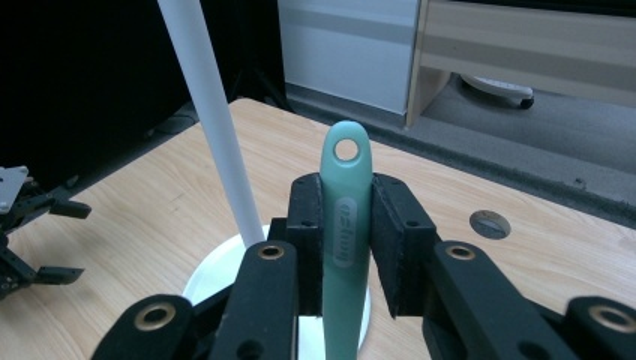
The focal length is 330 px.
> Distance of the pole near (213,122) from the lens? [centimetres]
The camera is 19.5 centimetres from the pole near (213,122).
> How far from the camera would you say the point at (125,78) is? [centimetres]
134.8 centimetres or so.
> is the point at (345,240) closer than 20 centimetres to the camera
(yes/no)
yes
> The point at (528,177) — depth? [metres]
Its depth is about 1.324 metres.
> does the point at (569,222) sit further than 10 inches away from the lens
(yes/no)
yes
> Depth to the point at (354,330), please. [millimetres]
About 138 millimetres.
